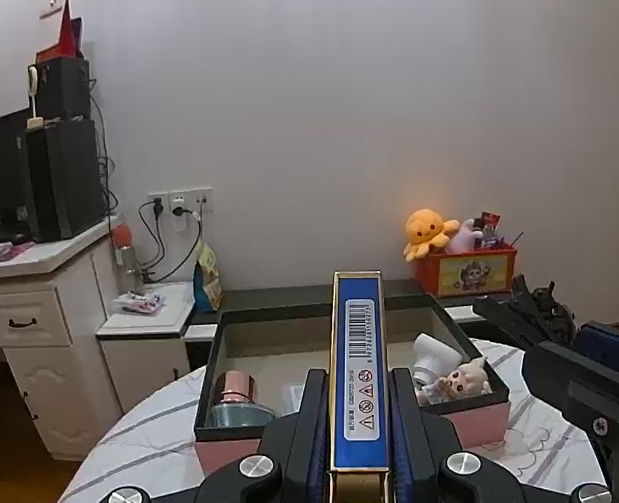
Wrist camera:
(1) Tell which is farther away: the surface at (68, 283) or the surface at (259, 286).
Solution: The surface at (259, 286).
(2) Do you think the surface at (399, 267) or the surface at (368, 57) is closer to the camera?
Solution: The surface at (368, 57).
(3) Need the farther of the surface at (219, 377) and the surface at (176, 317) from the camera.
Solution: The surface at (176, 317).
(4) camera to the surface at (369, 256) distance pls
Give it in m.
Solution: ~1.57m.
